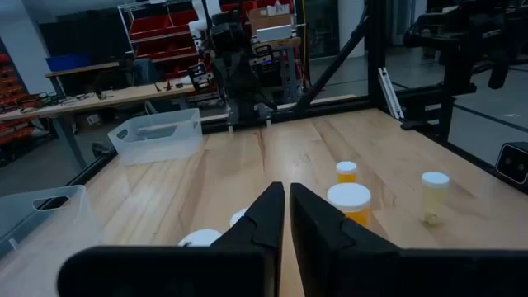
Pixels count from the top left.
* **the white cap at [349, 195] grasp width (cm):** 4.5
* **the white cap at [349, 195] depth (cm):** 29.0
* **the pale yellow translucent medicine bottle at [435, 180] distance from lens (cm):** 30.0
